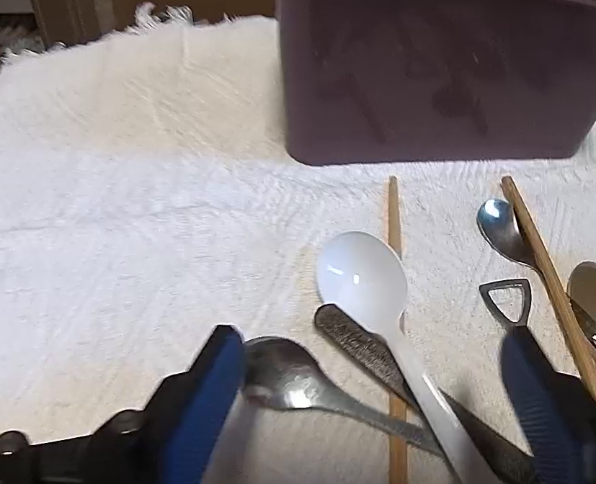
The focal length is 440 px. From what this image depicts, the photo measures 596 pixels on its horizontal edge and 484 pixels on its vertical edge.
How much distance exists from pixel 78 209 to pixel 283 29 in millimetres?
136

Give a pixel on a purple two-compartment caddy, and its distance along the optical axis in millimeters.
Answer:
[448, 72], 178 millimeters

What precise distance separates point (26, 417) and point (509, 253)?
0.230 meters

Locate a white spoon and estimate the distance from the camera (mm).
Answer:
(369, 281), 186 mm

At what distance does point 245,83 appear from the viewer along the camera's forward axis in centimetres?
26.6

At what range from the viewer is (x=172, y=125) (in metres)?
0.244

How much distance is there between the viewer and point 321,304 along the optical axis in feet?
0.597

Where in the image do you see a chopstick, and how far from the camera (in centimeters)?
[397,476], 14.1 centimeters

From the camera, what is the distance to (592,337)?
160 millimetres

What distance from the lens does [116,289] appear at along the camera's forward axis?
0.613 ft

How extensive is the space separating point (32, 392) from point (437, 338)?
0.174 metres

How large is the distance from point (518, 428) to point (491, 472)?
0.022m

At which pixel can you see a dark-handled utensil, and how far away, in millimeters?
[369,349], 167 millimeters

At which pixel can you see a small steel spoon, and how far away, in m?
(499, 227), 0.197 m

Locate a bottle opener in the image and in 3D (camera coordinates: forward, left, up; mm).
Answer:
[509, 302], at (178, -92, -28)

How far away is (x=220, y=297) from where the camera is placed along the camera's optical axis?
0.605 feet

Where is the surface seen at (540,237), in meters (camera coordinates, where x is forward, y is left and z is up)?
(0.191, -0.116, 0.001)

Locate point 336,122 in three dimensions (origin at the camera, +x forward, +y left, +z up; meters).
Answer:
(0.203, -0.017, 0.056)

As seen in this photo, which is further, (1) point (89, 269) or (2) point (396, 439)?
(1) point (89, 269)

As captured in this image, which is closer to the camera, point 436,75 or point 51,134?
point 436,75

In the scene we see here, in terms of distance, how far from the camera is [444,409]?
14.9 centimetres

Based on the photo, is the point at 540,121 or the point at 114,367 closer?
the point at 114,367

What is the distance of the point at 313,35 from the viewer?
0.537 feet
